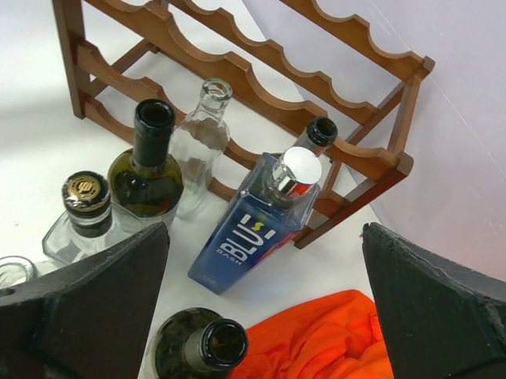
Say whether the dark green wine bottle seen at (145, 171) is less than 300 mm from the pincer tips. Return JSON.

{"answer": true}

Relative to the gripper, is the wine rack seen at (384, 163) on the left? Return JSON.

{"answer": false}

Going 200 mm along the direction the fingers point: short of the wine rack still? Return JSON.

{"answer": false}

